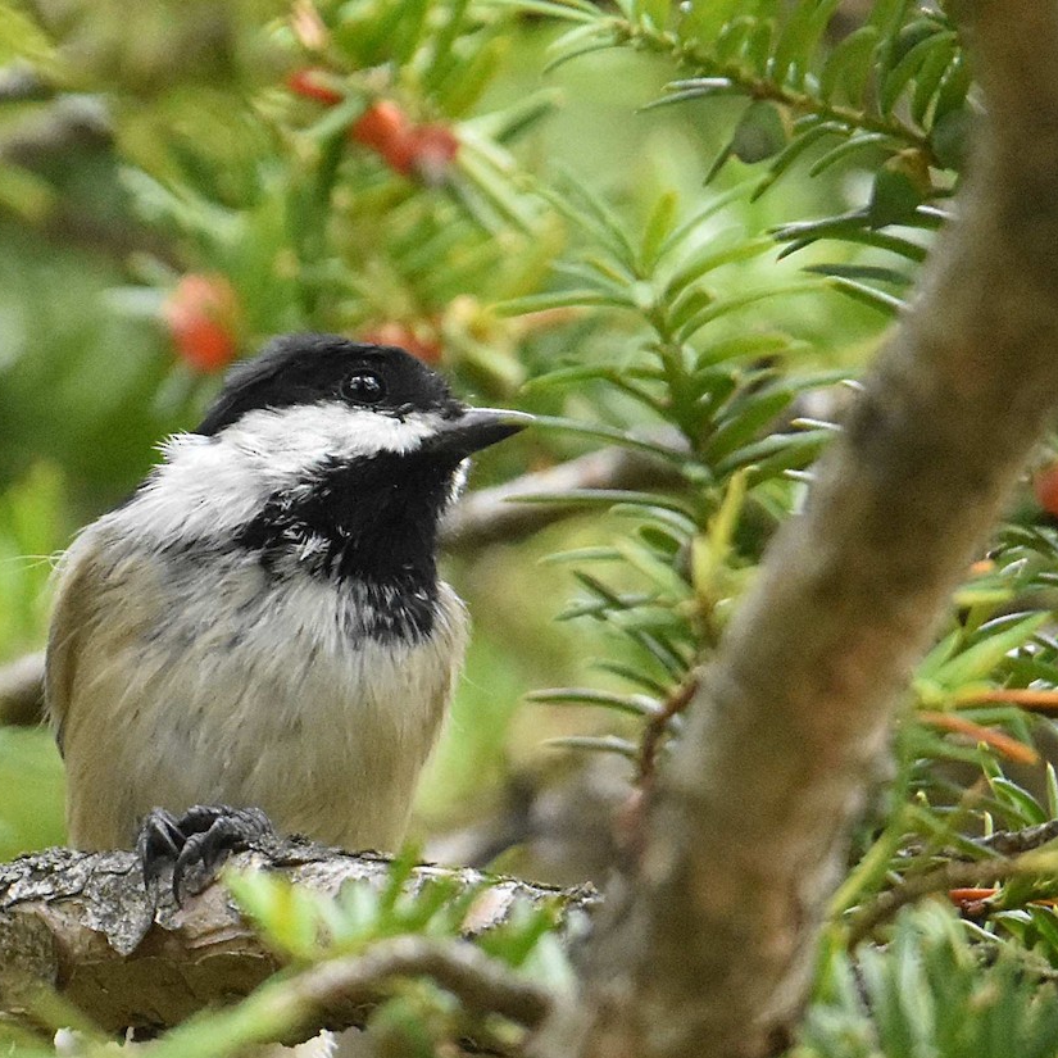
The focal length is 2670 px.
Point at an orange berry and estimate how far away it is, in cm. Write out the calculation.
Position in the image: (203, 321)
Edges: (196, 275), (209, 371)
Size in pixels = √((209 − 196)² + (371 − 275)²) = 97 px
True size ≈ 1.2 cm
Distance = focal length × true size ÷ size in pixels = 2670 × 1.2 ÷ 97 = 33.0 cm
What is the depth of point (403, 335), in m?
0.317
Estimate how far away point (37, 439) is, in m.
0.387
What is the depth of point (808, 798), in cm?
17.1
